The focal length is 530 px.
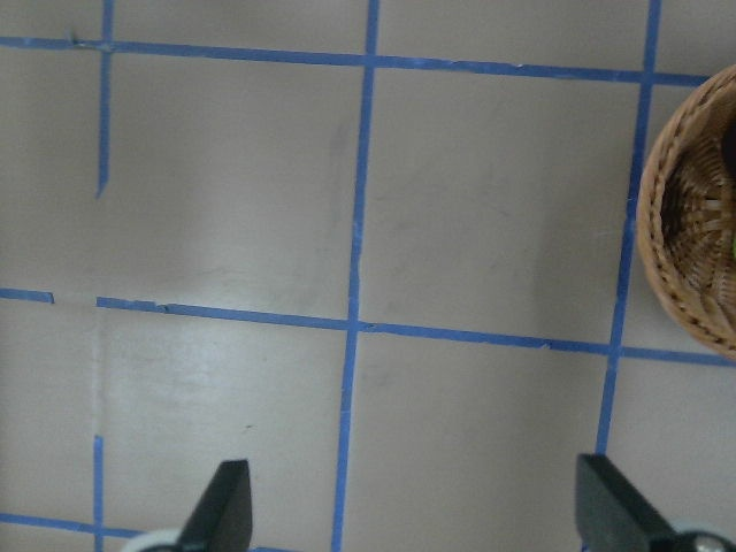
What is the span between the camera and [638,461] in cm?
49.1

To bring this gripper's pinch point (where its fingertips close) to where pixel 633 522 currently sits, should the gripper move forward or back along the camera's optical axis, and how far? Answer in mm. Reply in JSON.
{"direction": "back", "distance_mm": 47}

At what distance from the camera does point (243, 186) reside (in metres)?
0.49

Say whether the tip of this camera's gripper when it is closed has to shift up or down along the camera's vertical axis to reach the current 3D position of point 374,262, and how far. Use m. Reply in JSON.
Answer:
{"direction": "up", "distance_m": 0.070}

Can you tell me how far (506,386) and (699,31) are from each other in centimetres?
34.3

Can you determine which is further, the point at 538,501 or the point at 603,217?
the point at 538,501

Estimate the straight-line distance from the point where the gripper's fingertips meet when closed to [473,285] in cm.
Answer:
33.6

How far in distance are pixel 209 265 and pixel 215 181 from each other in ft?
0.26

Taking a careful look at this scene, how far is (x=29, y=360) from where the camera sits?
52.9cm

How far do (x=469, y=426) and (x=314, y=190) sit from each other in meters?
0.26

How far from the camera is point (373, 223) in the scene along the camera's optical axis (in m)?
0.48

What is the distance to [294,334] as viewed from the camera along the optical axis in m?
0.50

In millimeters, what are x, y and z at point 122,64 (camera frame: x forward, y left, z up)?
(485, 225, 192)

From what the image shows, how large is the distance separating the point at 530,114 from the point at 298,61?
208mm

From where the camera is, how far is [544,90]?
45.7 centimetres

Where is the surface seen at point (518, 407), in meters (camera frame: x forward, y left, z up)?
(0.493, -0.136, -0.121)

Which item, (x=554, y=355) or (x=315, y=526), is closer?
(x=554, y=355)

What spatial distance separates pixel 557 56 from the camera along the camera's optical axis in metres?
0.45

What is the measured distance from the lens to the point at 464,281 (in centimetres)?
48.3

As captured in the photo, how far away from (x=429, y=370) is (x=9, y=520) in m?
0.47

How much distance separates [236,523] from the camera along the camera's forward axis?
5.11 inches

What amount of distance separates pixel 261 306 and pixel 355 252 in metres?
0.10

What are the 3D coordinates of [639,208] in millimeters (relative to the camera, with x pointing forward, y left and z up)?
(399, -201, 50)

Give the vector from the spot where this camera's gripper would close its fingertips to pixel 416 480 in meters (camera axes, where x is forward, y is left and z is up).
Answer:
(0.350, -0.033, -0.137)
